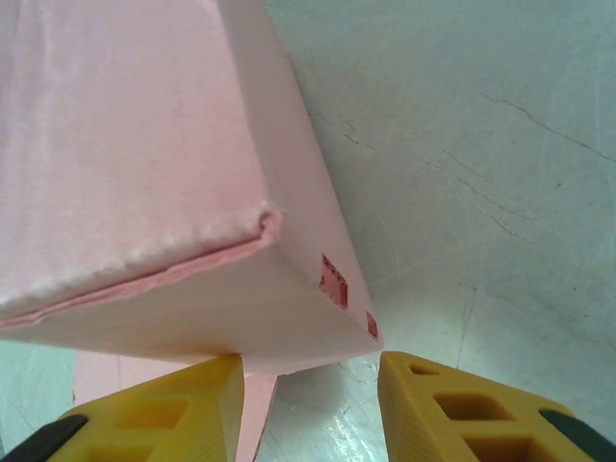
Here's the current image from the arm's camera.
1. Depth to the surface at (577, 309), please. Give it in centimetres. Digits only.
12.2
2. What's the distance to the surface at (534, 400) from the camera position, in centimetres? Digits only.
6.5
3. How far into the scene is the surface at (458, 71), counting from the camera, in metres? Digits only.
0.149
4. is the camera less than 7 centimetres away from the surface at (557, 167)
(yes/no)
No
